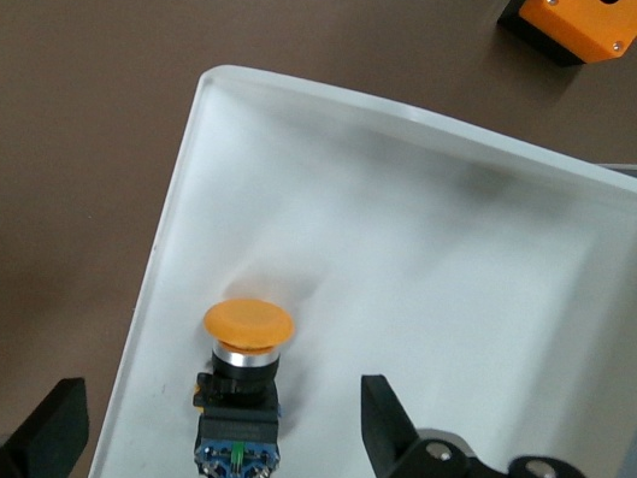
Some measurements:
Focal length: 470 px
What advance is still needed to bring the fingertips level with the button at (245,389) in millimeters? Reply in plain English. Something like 41 mm.
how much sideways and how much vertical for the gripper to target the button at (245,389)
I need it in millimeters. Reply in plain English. Shift 7 mm to the right and 23 mm down.
